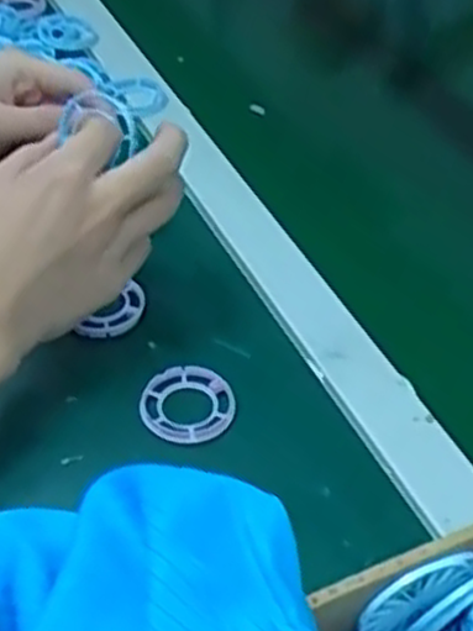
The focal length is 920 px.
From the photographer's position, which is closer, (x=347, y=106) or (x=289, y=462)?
(x=289, y=462)

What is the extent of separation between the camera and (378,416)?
1.701ft

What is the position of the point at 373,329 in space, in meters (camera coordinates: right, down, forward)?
(0.190, 0.019, 1.286)

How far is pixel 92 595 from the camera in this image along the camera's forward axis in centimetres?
25.9

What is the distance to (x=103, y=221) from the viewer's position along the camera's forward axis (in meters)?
0.49

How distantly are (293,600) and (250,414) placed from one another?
24.4cm

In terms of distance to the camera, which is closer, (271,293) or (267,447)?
(267,447)

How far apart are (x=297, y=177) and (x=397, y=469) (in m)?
0.77

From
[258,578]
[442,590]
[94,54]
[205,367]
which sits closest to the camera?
[258,578]

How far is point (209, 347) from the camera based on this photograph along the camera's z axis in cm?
55.5

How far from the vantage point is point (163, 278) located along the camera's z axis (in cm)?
58.6

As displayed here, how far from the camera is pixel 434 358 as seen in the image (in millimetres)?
1294

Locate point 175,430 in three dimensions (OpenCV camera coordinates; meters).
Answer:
(-0.033, 0.063, 0.506)

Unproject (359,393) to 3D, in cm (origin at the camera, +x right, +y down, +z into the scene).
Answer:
(7.1, 4.5, 53.1)

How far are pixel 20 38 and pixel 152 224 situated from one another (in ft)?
1.34

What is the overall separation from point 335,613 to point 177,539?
118 millimetres

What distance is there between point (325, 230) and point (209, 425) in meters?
0.77

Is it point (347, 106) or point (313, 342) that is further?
point (347, 106)

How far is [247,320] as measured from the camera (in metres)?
0.56

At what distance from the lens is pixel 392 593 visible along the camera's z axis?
1.180ft

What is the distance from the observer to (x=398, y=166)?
1.24 meters

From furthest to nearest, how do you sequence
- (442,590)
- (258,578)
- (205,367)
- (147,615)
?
1. (205,367)
2. (442,590)
3. (258,578)
4. (147,615)

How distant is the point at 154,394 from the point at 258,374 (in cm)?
6.4
